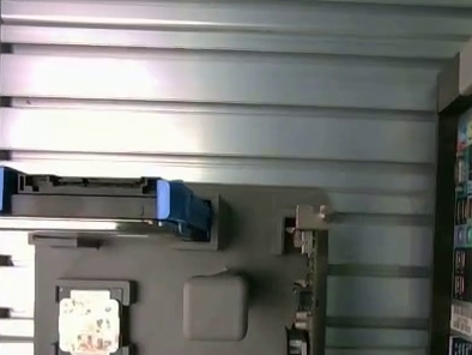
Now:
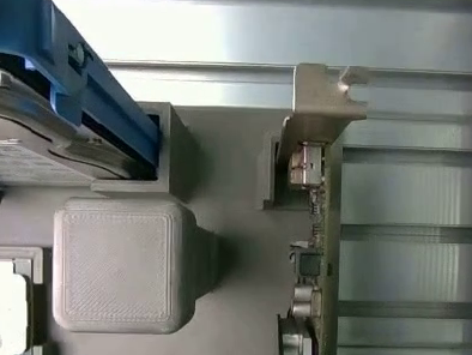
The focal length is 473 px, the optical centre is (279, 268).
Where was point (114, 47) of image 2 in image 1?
[174, 143]
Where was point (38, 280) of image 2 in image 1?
[126, 303]
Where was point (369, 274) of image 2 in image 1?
[347, 298]
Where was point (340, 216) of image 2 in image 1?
[328, 260]
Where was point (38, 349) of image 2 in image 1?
[126, 349]
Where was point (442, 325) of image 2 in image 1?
[396, 333]
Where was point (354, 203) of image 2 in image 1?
[337, 250]
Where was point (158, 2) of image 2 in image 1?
[205, 113]
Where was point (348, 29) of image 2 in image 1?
[333, 132]
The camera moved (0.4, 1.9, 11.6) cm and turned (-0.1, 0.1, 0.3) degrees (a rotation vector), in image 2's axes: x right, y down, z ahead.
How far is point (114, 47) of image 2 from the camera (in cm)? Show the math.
Same point in image 1: (174, 143)
Lens distortion: small
Corrected for the turn = (174, 143) rotated by (0.1, -0.1, -0.3) degrees = (172, 143)
Parallax in y = 143 - 47 = 96 px
Pixels from centre = 143 - 268 = -125 px
Depth = (focal length × move down - pixels from centre × move ahead) / parallax = (473 × 1.9 - (-125) × 11.6) / 96 = (898.7 - (-1450)) / 96 = 2348.7 / 96 = 24.5 cm
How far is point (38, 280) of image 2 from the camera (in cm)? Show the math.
Same point in image 1: (126, 303)
Lens distortion: small
Corrected for the turn = (126, 303) rotated by (0.1, -0.1, -0.3) degrees = (125, 303)
Parallax in x = 125 - 38 = 87 px
Pixels from centre = 125 - 279 = -154 px
Depth = (focal length × move right - pixels from centre × move ahead) / parallax = (473 × 0.4 - (-154) × 11.6) / 87 = (189.2 - (-1786.4)) / 87 = 1975.6 / 87 = 22.7 cm
